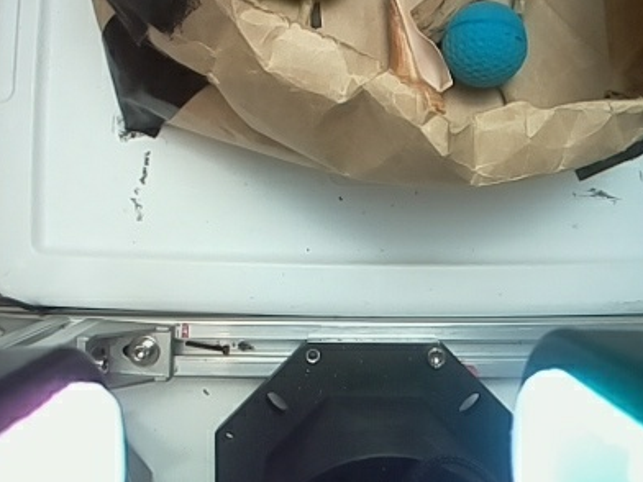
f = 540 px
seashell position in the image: x=415, y=40
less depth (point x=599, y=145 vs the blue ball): point x=599, y=145
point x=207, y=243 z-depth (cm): 28.2
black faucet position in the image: Not in this picture
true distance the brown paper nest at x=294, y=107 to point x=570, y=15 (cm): 18.8
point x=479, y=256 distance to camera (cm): 28.5
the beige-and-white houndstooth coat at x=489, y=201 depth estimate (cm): Can't see any beige-and-white houndstooth coat
